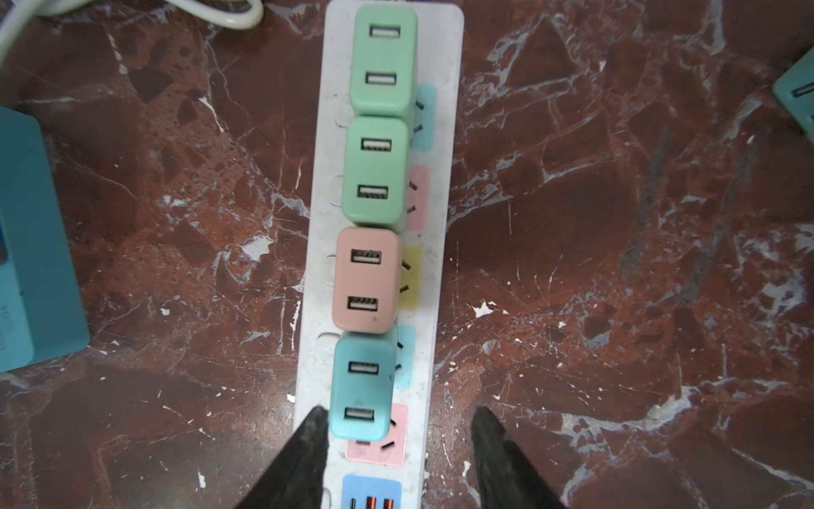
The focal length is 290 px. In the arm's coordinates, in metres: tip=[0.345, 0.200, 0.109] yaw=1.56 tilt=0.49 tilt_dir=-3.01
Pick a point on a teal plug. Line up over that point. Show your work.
Teal plug: at (363, 387)
Spot straight below the gripper: (397, 386)
Offset right in the image ≈ -0.014 m
Offset up in the image ≈ 0.000 m
Image right, in the arm's axes = (cos(yaw), sin(yaw)) = (cos(1.56), sin(1.56)) = (0.011, 1.000)
Image up, in the arm's axes = (-sin(yaw), cos(yaw)) = (-1.000, 0.011)
Move = offset right · image right + offset up · image up = -0.014 · (0.011, 1.000) + 0.000 · (-1.000, 0.011) = (0.000, -0.014) m
Target = tip + move = (0.345, 0.200) + (0.000, -0.014) = (0.345, 0.186) m
Distance to move = √(0.000² + (-0.014)²) = 0.014 m
Already lined up (within 0.02 m)? 0.014 < 0.02, so yes
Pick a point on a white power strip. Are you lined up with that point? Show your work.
White power strip: at (445, 53)
Spot straight below the gripper: (397, 386)
Offset right in the image ≈ 0.024 m
Offset up in the image ≈ 0.157 m
Image right, in the arm's axes = (cos(yaw), sin(yaw)) = (cos(1.56), sin(1.56)) = (0.011, 1.000)
Image up, in the arm's axes = (-sin(yaw), cos(yaw)) = (-1.000, 0.011)
Move = offset right · image right + offset up · image up = 0.024 · (0.011, 1.000) + 0.157 · (-1.000, 0.011) = (-0.157, 0.026) m
Target = tip + move = (0.345, 0.200) + (-0.157, 0.026) = (0.188, 0.226) m
Distance to move = √((-0.157)² + 0.026²) = 0.159 m
Lined up (within 0.02 m)? 0.159 ≥ 0.02, so no
